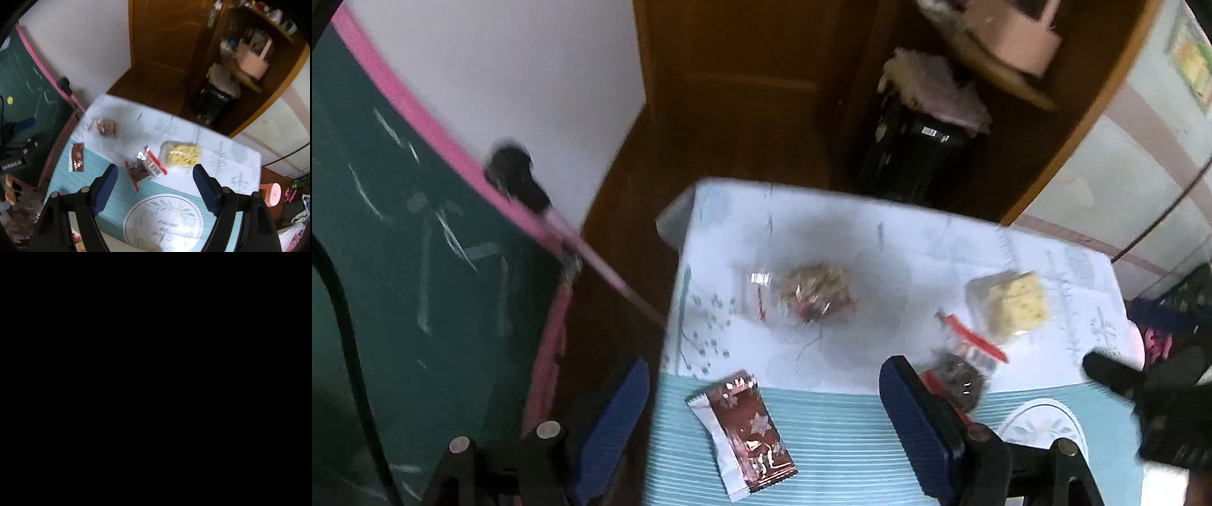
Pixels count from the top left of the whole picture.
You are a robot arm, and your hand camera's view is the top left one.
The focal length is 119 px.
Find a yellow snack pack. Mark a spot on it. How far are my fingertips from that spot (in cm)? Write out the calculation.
Where the fingertips would meet: pixel (156, 166), depth ≈ 12.9 cm
Yellow snack pack: pixel (181, 157), depth ≈ 27.6 cm
Ahead = object depth - fingertip depth = 27.6 - 12.9 = 14.7 cm
Right of the fingertips ≈ 6.2 cm
Down from the fingertips ≈ 2.0 cm
Total distance = √(ahead² + right² + down²) = √(14.7² + 6.2² + 2.0²) = 16.1 cm
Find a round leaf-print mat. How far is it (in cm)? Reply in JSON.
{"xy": [164, 221], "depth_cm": 23.2}
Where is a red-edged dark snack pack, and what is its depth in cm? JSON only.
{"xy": [145, 167], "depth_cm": 27.6}
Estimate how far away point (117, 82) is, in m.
1.262
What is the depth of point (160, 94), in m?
1.291
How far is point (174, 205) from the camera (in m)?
0.252
